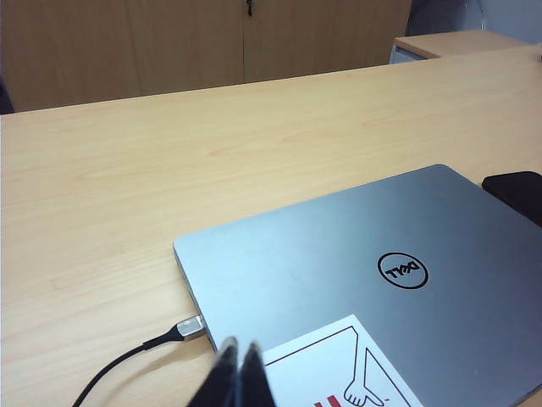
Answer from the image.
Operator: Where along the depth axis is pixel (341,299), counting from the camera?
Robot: About 0.288 meters
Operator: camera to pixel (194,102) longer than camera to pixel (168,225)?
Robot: Yes
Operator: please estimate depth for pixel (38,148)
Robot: About 0.484 meters
